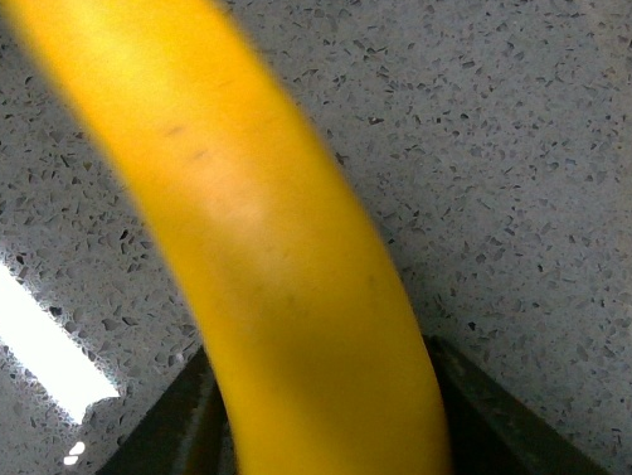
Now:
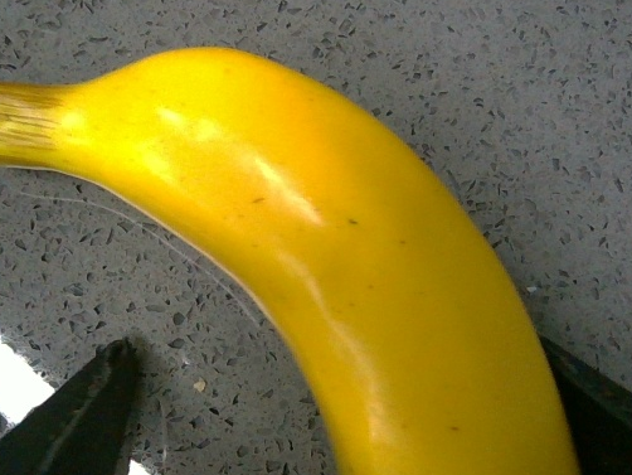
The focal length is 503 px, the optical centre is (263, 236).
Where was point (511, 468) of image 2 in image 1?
out of view
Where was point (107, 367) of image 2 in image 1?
on the gripper
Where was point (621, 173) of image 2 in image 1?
out of view
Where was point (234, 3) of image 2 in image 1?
out of view
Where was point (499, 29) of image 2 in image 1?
out of view
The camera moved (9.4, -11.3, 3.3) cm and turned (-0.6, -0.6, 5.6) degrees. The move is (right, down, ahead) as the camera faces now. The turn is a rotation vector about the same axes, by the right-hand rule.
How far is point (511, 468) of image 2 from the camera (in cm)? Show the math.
In image 1: out of view, so can't triangulate
Depth by eye ~ 7.0 cm
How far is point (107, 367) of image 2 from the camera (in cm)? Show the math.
In image 1: it moves with the camera, so can't triangulate
Depth by eye ~ 9.0 cm
